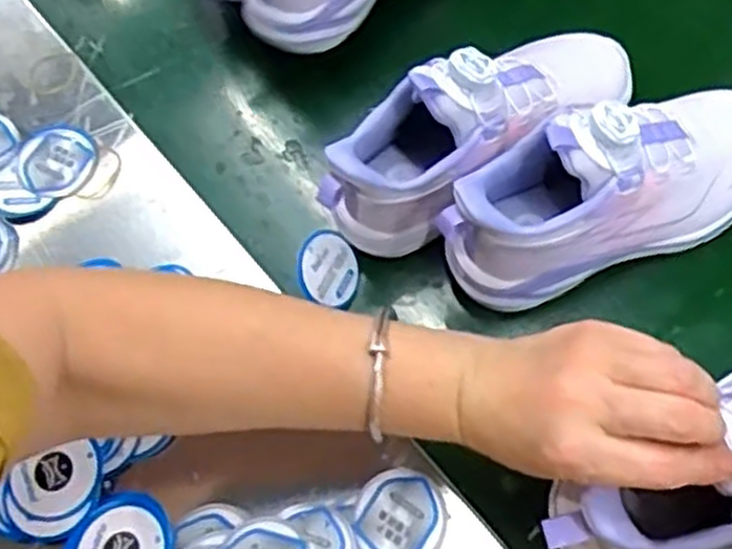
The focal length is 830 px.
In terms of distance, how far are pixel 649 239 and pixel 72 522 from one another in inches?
13.87

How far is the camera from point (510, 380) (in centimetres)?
37.8

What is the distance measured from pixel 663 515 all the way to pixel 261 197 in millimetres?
310

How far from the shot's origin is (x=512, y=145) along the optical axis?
0.465 metres

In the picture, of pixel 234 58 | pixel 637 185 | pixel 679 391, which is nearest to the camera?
pixel 679 391

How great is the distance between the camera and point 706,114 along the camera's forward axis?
486 mm

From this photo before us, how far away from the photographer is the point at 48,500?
0.451 metres

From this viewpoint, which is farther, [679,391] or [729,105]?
[729,105]

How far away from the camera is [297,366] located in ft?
1.265

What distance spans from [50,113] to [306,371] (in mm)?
291

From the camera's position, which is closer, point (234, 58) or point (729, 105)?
point (729, 105)

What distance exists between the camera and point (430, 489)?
1.465 feet

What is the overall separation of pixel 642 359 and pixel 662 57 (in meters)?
0.292

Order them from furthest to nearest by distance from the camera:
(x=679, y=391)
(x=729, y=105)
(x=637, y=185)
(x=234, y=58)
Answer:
(x=234, y=58) → (x=729, y=105) → (x=637, y=185) → (x=679, y=391)

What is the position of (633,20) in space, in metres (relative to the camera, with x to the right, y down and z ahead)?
(0.195, -0.185, 0.571)

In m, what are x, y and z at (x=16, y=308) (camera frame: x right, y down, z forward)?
(-0.148, 0.013, 0.368)

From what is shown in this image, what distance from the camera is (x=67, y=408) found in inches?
15.14

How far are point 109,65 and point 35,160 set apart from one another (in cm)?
9.8

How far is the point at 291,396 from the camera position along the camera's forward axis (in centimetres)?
39.0

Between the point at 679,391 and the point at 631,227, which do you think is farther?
the point at 631,227

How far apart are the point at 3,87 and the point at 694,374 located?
0.477 metres

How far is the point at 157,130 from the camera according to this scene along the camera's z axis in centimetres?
57.7

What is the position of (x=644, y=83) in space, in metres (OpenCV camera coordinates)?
(0.192, -0.132, 0.547)
